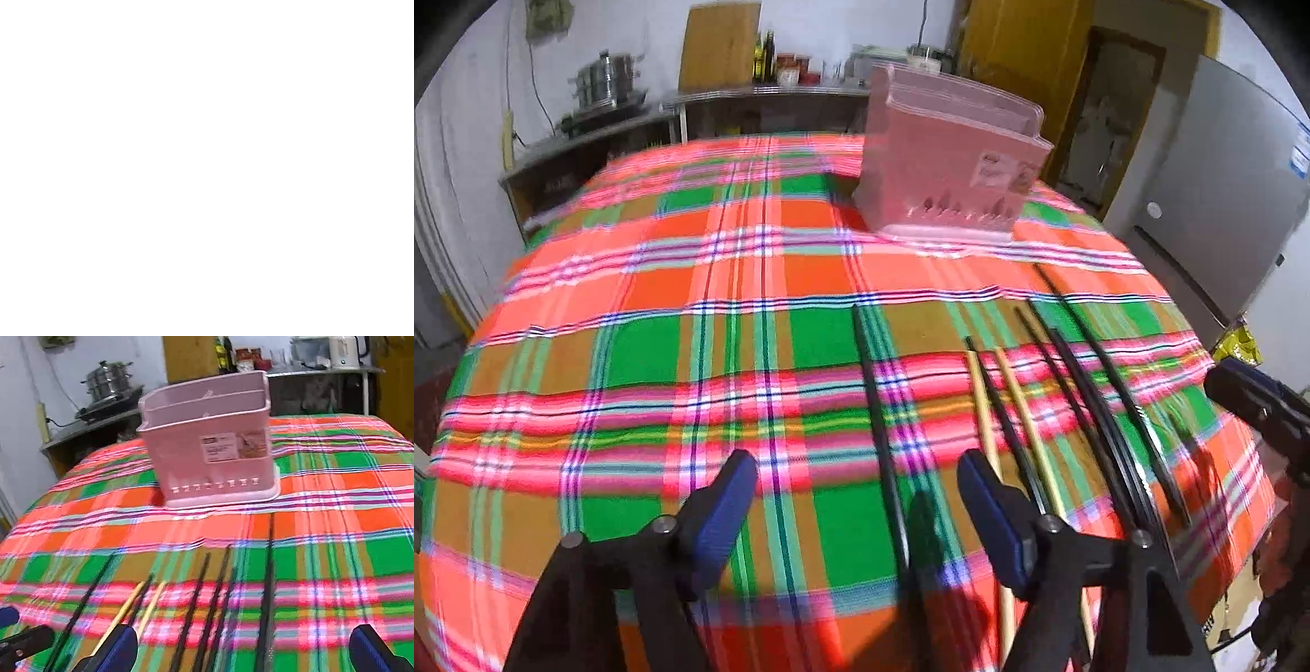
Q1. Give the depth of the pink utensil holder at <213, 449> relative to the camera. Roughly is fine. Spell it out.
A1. three hundred twelve millimetres

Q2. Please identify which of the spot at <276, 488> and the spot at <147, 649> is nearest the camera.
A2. the spot at <147, 649>

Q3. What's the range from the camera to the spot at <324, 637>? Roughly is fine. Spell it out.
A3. one hundred sixty-eight millimetres

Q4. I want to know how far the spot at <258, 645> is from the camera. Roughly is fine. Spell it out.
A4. one hundred seventy-seven millimetres

